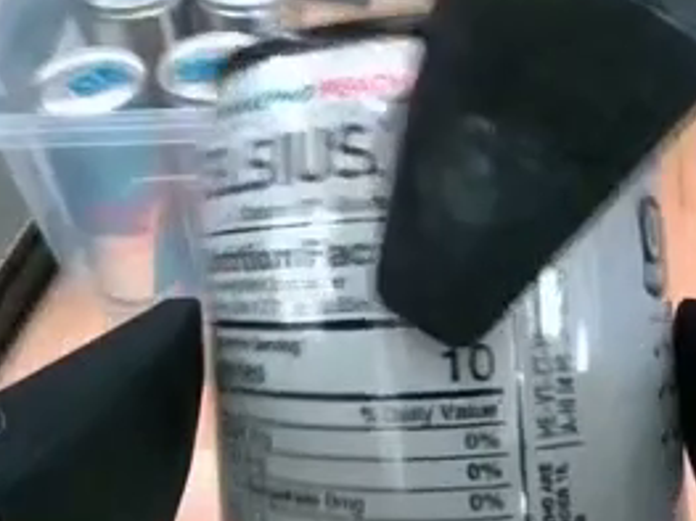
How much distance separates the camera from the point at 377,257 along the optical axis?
0.300 feet

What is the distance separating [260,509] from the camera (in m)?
0.101

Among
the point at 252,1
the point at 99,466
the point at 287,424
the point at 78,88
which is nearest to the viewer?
the point at 99,466

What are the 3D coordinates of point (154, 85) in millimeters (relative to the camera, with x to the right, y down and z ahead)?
(-91, -83, 398)

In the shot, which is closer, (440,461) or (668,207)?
(440,461)

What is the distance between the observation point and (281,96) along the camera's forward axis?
0.325 feet

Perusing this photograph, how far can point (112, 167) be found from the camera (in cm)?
36.6

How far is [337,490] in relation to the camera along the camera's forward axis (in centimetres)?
9.5

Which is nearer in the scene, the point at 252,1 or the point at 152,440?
the point at 152,440

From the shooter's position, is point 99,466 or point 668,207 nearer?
point 99,466

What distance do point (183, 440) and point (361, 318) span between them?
2.7 centimetres

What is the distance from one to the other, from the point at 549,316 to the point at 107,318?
400 millimetres

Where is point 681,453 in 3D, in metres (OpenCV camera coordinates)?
(0.038, 0.022, 0.101)

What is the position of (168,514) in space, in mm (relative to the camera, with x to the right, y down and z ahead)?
(-20, 28, 98)

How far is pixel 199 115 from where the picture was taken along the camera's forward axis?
339mm

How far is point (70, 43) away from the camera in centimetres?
41.8

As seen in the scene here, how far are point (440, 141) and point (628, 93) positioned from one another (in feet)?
0.059

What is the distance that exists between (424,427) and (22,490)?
0.042 meters

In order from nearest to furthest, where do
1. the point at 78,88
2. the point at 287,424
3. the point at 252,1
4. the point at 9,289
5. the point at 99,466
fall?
the point at 99,466 < the point at 287,424 < the point at 78,88 < the point at 252,1 < the point at 9,289

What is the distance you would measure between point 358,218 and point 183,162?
0.969ft

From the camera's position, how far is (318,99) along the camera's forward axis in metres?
0.097

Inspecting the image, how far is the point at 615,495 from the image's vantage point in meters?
0.092
